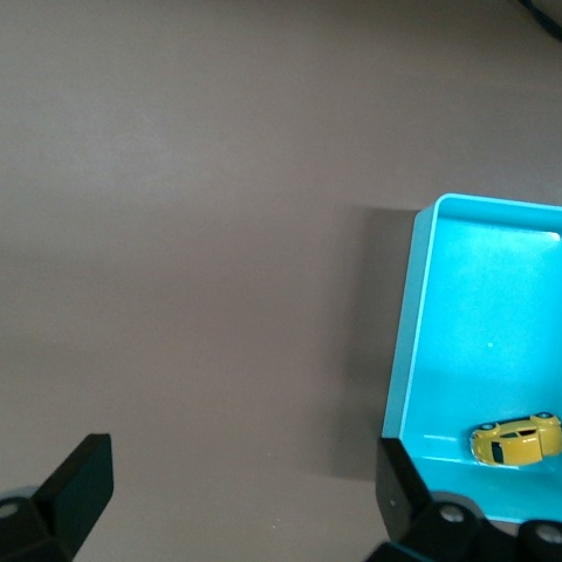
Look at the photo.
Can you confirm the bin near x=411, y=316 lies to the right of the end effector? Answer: Yes
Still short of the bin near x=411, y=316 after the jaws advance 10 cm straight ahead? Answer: Yes
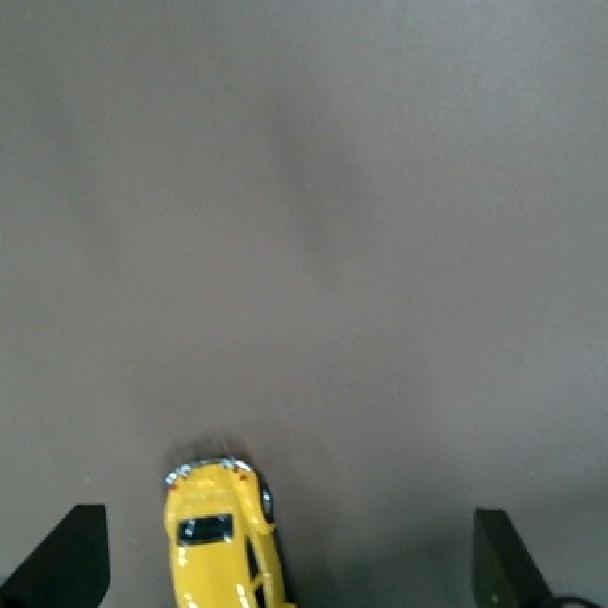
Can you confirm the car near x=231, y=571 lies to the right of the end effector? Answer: No
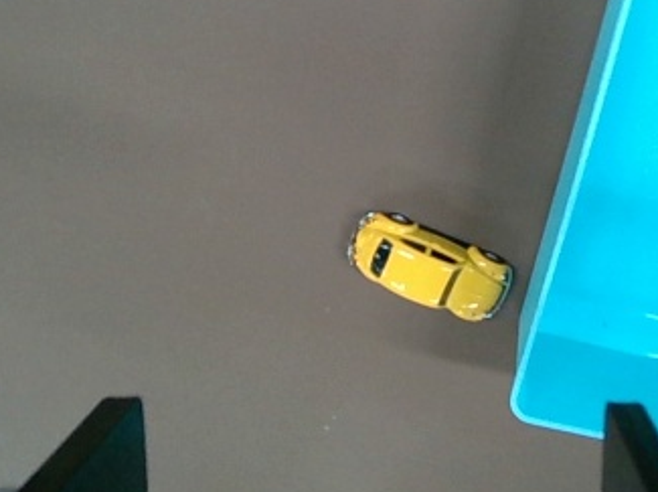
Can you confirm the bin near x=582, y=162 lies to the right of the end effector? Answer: Yes
